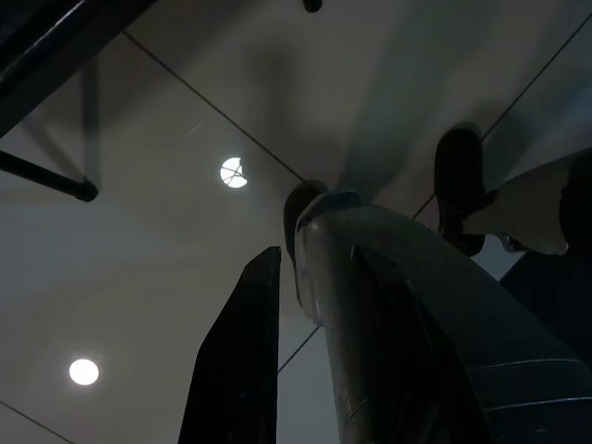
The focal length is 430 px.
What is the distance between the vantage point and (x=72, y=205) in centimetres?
57.0

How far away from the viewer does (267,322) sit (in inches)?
3.34

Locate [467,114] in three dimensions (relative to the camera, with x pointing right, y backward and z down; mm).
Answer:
(251, -619, -158)

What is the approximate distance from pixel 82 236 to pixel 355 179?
39.3 cm

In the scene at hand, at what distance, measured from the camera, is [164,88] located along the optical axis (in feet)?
1.810

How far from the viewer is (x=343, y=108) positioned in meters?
0.593

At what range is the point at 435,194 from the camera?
63.7 cm

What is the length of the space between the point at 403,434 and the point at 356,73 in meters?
0.556

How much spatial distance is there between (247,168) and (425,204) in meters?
0.272

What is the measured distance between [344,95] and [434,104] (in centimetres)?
13.3

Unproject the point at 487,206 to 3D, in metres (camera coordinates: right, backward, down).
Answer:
(0.240, -0.532, -0.019)

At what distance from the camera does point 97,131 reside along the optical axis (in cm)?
55.2

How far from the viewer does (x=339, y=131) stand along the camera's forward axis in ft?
1.969

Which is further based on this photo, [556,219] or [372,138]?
[372,138]

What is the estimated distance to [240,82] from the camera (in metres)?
0.570

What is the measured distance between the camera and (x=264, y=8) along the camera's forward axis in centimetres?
54.4

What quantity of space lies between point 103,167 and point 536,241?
0.521 meters

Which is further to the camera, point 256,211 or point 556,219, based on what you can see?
point 256,211

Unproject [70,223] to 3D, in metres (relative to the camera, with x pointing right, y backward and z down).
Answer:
(-0.308, -0.575, 0.002)

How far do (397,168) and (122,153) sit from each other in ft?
1.269
